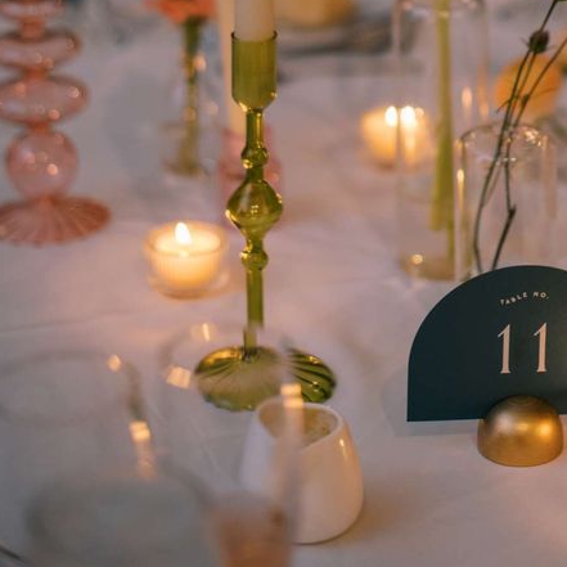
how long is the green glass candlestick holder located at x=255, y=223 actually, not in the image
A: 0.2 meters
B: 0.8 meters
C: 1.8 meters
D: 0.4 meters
A
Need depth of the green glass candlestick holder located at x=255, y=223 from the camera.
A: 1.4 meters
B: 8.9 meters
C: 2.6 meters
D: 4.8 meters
A
